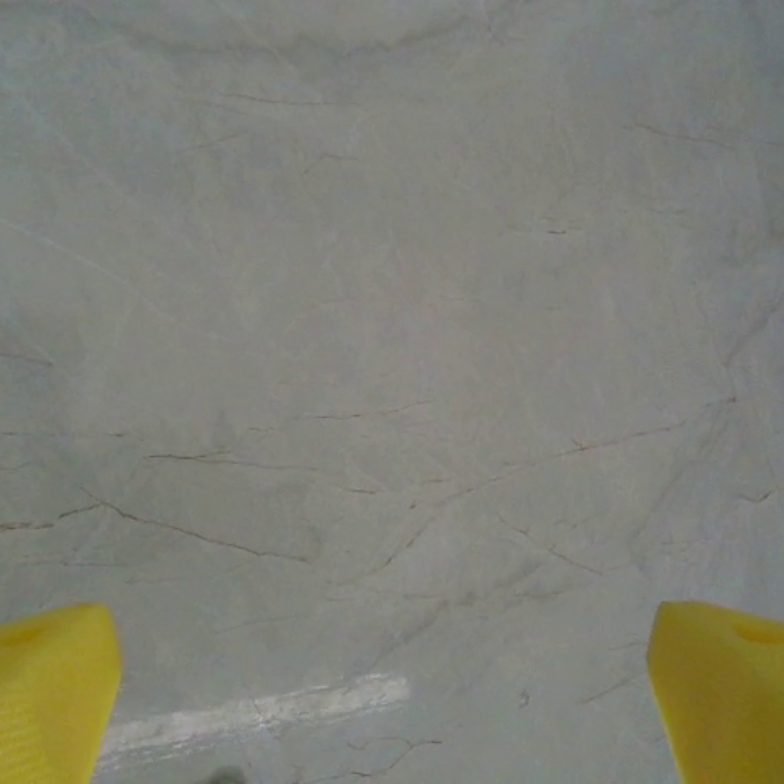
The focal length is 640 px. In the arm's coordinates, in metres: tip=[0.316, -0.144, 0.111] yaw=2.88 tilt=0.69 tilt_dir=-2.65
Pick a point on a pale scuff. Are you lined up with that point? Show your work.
Pale scuff: pixel (257, 714)
Going straight down, the gripper lands at: (203, 525)
Error right in the picture ~ 0.015 m
Error up in the picture ~ -0.056 m
Picture right, in the arm's axes = (cos(yaw), sin(yaw)) = (cos(2.88), sin(2.88)) = (-0.966, 0.259)
Picture up, in the arm's axes = (-sin(yaw), cos(yaw)) = (-0.259, -0.966)
Move = error right * picture right + error up * picture up = 0.015 * (-0.966, 0.259) + (-0.056) * (-0.259, -0.966) = (0.000, 0.058) m
New position = tip + move = (0.316, -0.144) + (0.000, 0.058) = (0.316, -0.086) m
Distance to move = sqrt(0.000**2 + 0.058**2) = 0.058 m
Lined up (within 0.02 m)? 0.058 >= 0.02, so no
